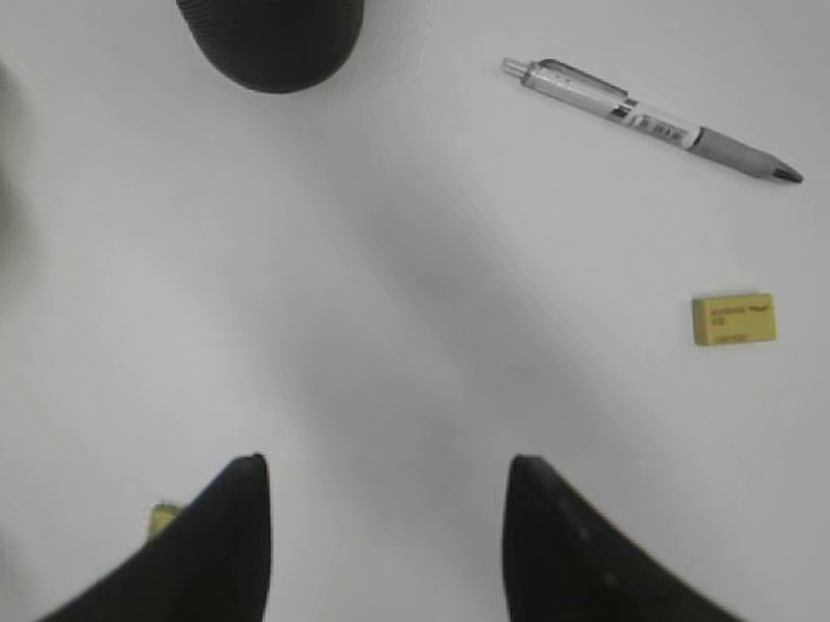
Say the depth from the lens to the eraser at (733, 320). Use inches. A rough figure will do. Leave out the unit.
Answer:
12
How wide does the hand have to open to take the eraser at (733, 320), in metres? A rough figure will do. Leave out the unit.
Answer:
0.02
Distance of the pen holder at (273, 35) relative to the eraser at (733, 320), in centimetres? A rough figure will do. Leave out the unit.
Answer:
23
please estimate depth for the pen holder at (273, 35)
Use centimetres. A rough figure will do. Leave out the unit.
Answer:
26
